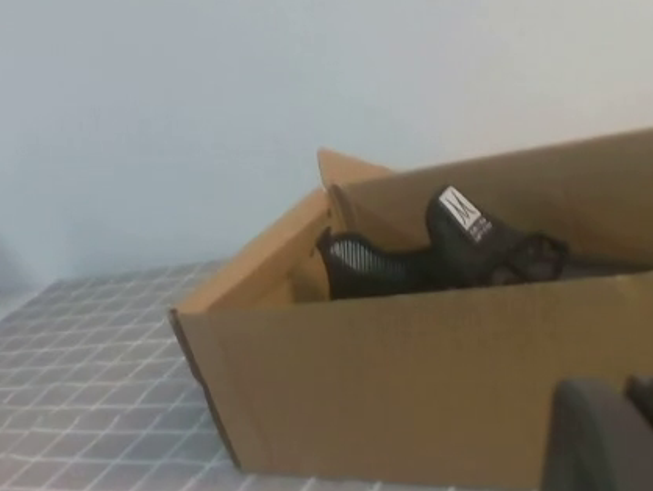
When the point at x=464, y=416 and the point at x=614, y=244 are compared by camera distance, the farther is the point at x=614, y=244.
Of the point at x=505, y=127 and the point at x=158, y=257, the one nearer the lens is the point at x=505, y=127.
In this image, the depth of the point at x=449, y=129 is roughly 897 mm.
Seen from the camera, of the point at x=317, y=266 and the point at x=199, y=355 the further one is the point at x=317, y=266.
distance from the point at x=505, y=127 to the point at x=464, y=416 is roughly 420 mm
